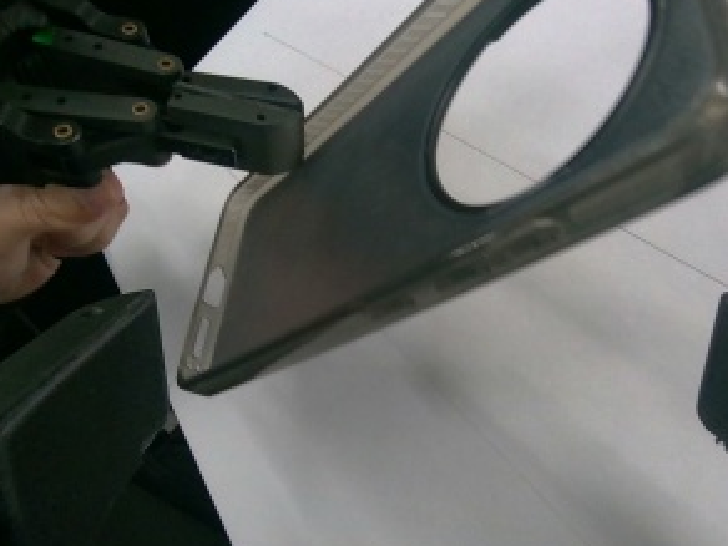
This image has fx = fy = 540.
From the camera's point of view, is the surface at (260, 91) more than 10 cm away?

yes

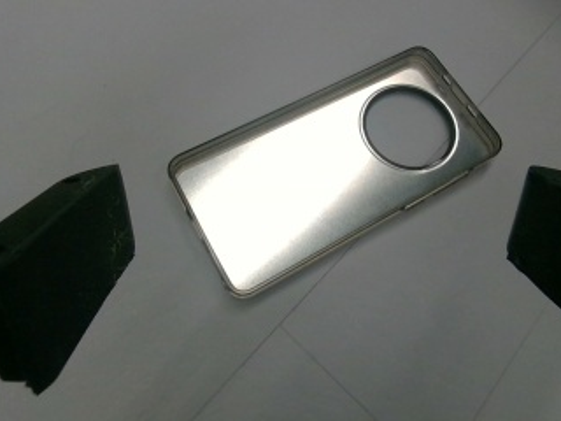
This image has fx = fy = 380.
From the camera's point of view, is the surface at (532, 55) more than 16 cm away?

yes

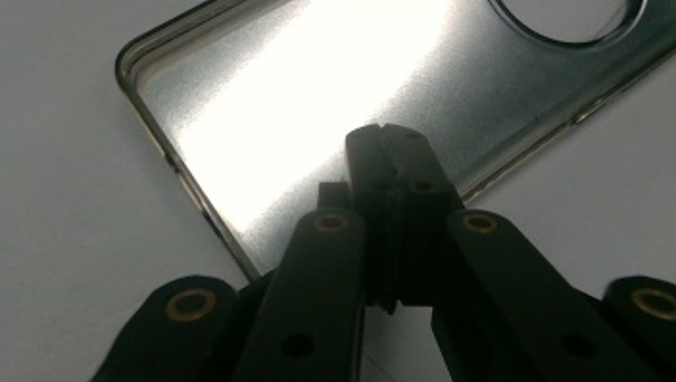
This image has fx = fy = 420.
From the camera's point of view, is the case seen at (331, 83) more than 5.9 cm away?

yes

